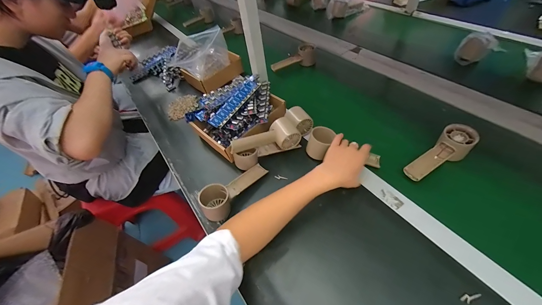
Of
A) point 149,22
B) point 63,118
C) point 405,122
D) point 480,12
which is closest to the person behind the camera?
point 63,118

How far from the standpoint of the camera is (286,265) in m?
0.400

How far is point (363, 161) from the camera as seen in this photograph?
0.448 m

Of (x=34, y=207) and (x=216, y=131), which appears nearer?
(x=216, y=131)

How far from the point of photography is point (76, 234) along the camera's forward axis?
71.0 centimetres

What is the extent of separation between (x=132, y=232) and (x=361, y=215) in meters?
1.336

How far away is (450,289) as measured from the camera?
1.122 ft

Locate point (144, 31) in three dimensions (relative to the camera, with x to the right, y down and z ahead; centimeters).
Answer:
(-64.6, -61.8, 117.5)

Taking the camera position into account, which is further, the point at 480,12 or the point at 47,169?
the point at 480,12

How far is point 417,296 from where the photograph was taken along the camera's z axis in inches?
13.65

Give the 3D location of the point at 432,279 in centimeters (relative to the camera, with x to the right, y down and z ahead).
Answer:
(24.7, 19.3, 35.0)

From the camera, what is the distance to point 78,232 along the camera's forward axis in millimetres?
710

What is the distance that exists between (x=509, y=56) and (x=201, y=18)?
1236 millimetres

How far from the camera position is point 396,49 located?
104.8 centimetres

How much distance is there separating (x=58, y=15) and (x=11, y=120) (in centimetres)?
30.4

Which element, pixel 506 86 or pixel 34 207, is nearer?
pixel 506 86

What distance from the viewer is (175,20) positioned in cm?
137.9

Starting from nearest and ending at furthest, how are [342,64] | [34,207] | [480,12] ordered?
[342,64] < [480,12] < [34,207]

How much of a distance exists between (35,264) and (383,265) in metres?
1.046

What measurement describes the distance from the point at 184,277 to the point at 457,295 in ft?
1.256

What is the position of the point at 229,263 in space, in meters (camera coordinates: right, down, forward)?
(-0.053, 0.141, 0.293)

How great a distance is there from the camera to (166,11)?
1352 millimetres

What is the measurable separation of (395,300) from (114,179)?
2.760 ft
